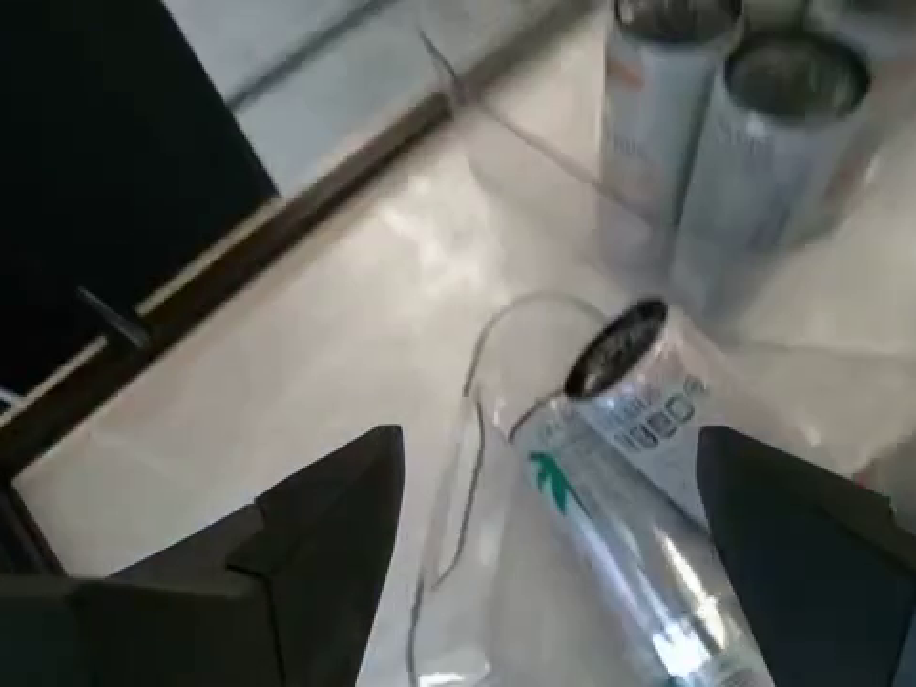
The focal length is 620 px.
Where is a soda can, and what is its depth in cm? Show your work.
Position in the image: (655, 390)
Endpoints: (632, 463), (728, 367)
Span in the image = √((728 − 632)² + (463 − 367)²) = 136 px
Actual span ≈ 5.0 cm
Distance from the camera = focal length × actual span ÷ span in the image = 620 × 5.0 ÷ 136 = 22.8 cm
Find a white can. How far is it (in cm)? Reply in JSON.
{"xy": [791, 88], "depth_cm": 22.3}
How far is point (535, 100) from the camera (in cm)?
44.4
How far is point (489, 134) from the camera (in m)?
0.435
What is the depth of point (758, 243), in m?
0.286
